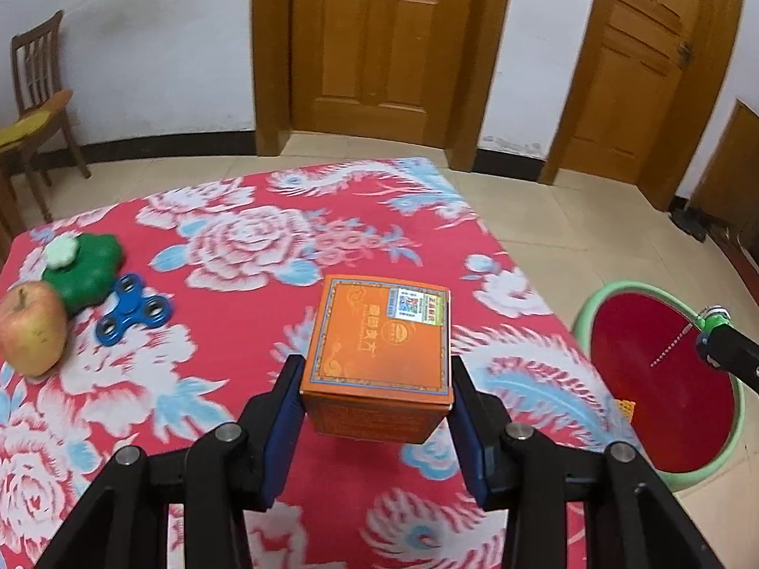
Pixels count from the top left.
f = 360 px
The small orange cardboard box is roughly 4.1 cm across.
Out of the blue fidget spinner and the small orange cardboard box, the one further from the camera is the blue fidget spinner.
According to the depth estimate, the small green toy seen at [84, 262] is 23.7 cm from the camera.
